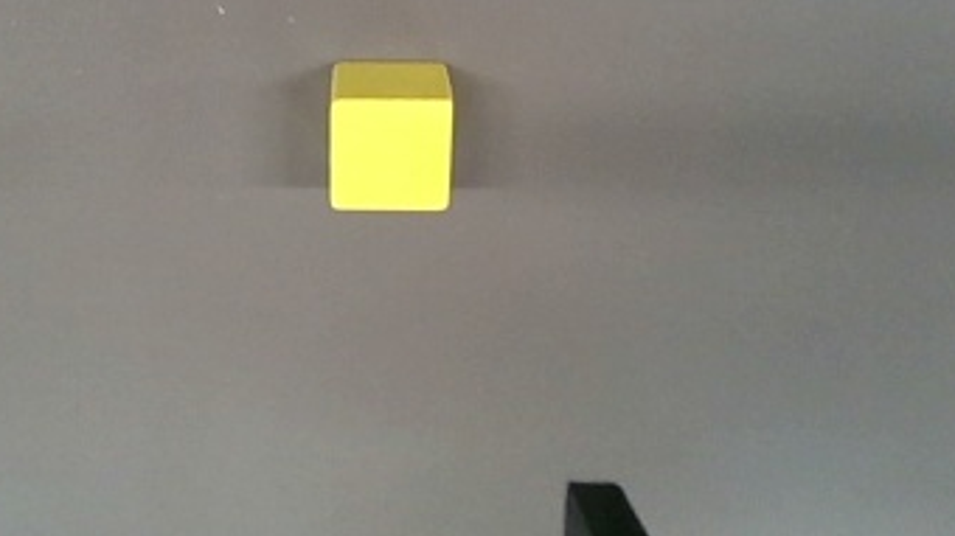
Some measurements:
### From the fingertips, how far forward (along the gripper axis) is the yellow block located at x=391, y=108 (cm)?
27.5 centimeters.

